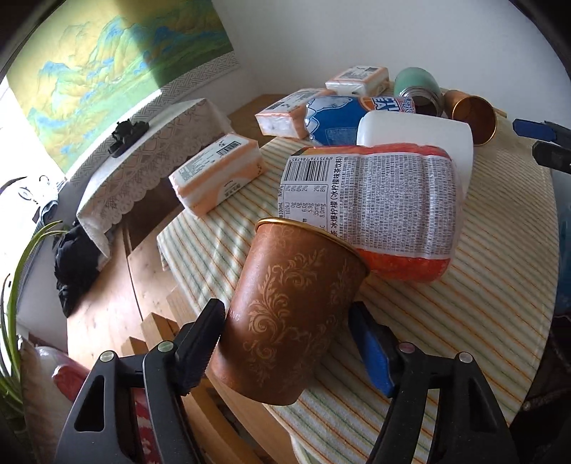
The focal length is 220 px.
How far off is pixel x=118, y=230 from whoever took this picture? Tell me briefly.
Its depth is about 96.6 centimetres.
From where the camera stands, is pixel x=263, y=101 or pixel x=401, y=172 closer? Tell me briefly.
Closer: pixel x=401, y=172
I need the actual distance from pixel x=326, y=77 to the patterned brown cup at x=293, y=314, not the on-screen one. Tell me briefly.
I'd say 137.9 centimetres.
